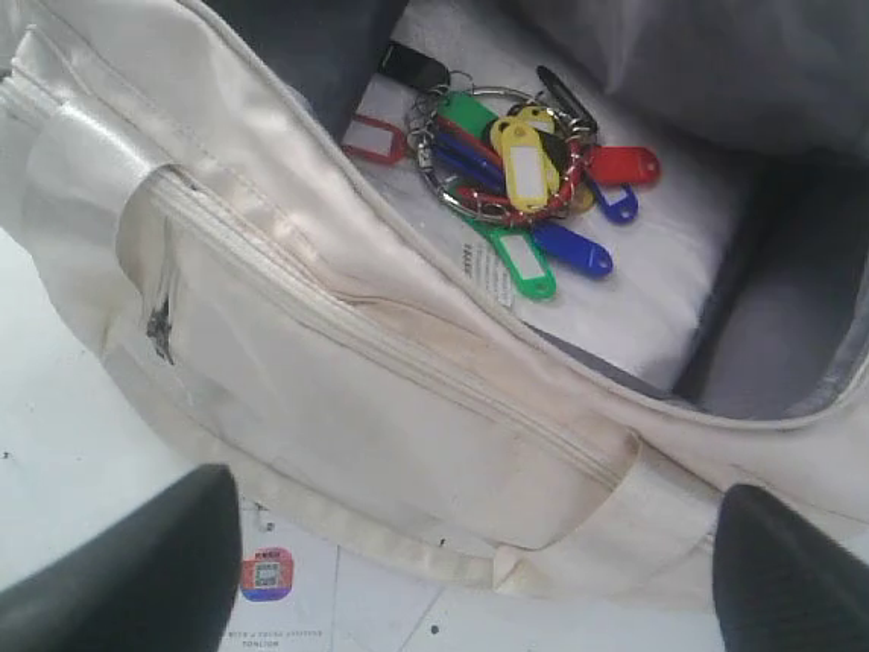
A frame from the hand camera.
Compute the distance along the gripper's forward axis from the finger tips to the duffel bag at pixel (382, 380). 16.1 centimetres.
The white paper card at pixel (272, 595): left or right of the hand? Left.
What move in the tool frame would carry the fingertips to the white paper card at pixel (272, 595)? 10.4 centimetres left; 18.5 centimetres down; 21.1 centimetres forward.
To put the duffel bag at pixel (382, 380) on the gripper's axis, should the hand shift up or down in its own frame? Down.
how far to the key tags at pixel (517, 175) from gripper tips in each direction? 2.0 centimetres right; 1.4 centimetres up; 28.0 centimetres forward.
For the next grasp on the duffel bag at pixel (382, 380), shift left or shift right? Left.
